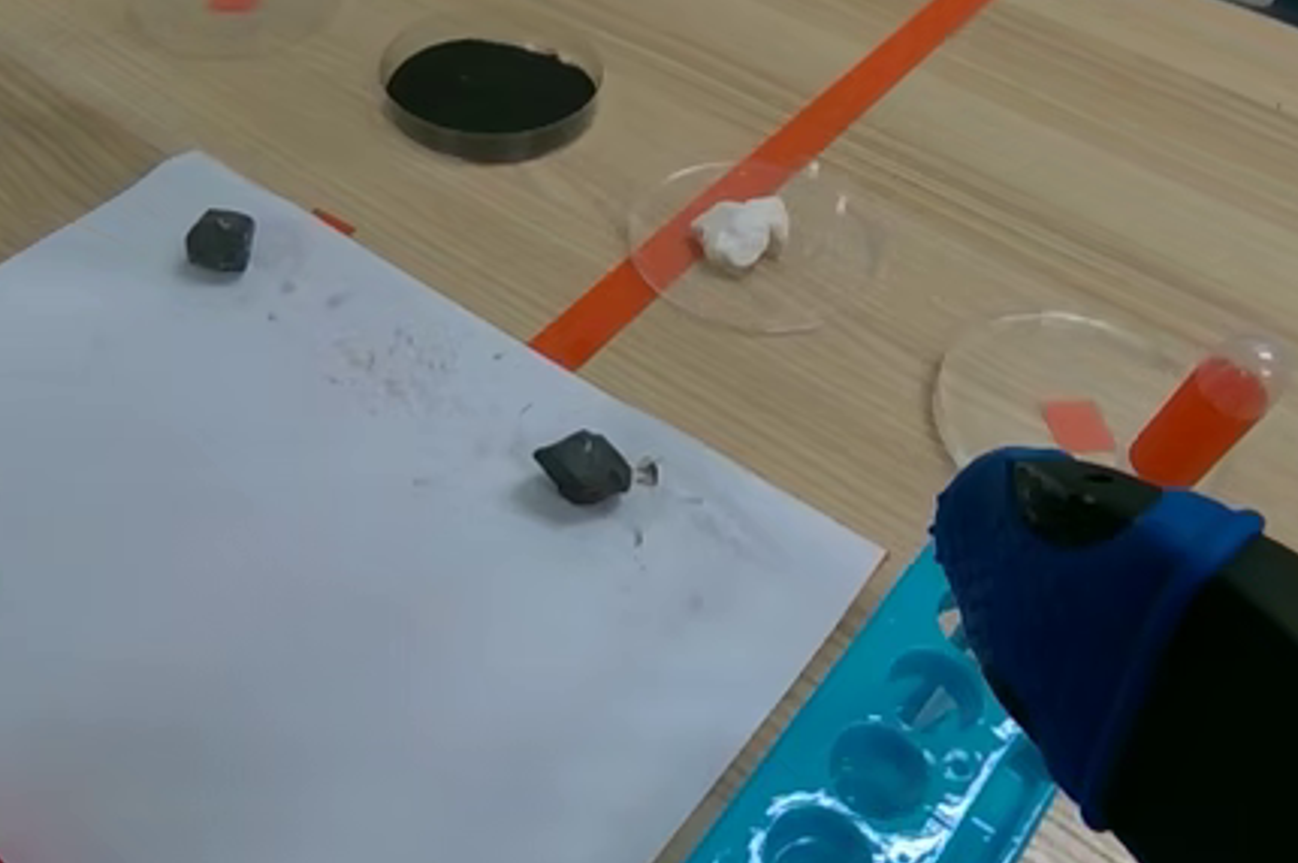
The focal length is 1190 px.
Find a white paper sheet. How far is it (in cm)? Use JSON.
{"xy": [333, 722], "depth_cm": 30.2}
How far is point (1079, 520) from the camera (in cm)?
9.4
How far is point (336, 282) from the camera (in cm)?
40.5
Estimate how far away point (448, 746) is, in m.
0.300
